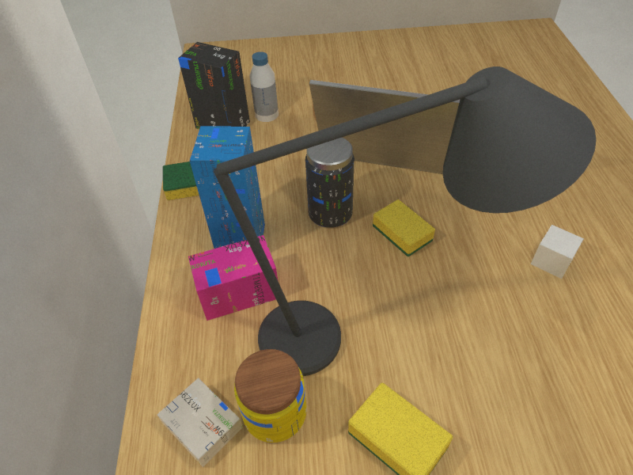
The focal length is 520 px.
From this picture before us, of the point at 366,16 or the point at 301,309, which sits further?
the point at 366,16

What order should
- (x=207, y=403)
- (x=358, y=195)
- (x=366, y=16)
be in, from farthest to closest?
(x=366, y=16) → (x=358, y=195) → (x=207, y=403)

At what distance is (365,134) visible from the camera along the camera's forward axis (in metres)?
0.91

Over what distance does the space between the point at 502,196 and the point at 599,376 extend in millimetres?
390

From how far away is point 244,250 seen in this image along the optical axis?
762mm

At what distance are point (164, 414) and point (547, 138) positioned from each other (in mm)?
537

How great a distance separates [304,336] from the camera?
0.73 meters

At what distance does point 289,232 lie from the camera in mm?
886

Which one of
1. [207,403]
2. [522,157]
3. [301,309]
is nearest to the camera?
[522,157]

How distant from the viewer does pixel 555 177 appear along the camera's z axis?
0.45 meters

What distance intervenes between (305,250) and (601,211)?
514 mm

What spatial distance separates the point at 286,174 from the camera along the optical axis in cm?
98.1

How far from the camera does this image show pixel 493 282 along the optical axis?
80.6cm

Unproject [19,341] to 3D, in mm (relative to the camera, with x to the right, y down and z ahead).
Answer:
(-531, 186, 933)

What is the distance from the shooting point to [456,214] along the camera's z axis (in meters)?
0.90

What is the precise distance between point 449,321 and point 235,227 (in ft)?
1.14

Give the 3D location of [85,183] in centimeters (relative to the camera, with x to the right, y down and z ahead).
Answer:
(-56.9, -13.3, 128.4)

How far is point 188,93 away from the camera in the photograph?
3.330 feet

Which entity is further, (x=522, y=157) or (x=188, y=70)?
(x=188, y=70)

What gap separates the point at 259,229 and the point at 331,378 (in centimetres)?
27.1

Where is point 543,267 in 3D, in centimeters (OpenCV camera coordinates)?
(35.4, 4.6, 81.3)

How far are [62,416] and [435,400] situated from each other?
0.79m
